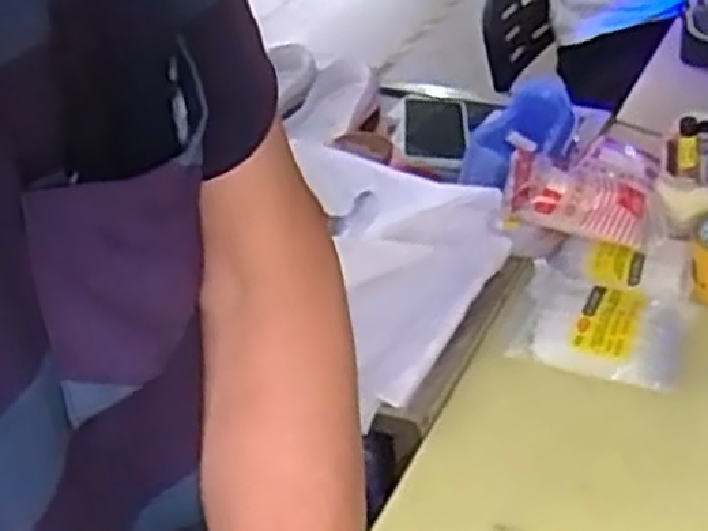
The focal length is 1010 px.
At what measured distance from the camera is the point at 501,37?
1757 millimetres

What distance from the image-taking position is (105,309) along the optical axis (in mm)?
311

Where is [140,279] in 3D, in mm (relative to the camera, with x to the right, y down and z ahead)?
(-66, 4, 317)

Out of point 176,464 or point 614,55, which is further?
point 614,55

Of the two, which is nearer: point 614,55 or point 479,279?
point 479,279

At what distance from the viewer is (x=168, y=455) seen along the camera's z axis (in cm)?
39.9

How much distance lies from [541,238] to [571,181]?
74 millimetres

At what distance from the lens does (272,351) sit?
41.1cm

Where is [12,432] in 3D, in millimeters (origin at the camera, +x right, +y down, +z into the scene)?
(-96, 47, 288)

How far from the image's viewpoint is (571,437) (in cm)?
82.2

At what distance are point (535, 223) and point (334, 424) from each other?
0.631 m

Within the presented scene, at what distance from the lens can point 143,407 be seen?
36.1cm

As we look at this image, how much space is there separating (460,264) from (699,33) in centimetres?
60.7

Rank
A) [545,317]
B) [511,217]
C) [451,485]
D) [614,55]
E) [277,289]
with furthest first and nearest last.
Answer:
[614,55]
[511,217]
[545,317]
[451,485]
[277,289]

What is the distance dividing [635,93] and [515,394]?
0.625m

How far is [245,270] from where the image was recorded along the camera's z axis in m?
0.406

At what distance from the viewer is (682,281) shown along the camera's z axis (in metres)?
0.938

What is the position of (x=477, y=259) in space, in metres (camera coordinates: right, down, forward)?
(0.117, -0.006, 0.960)

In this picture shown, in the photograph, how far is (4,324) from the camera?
276 mm

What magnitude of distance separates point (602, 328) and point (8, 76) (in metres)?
0.710

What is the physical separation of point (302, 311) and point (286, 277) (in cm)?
1.6

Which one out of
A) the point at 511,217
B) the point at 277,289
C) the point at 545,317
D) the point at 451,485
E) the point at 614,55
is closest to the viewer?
the point at 277,289

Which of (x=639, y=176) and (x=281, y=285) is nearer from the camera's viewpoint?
(x=281, y=285)
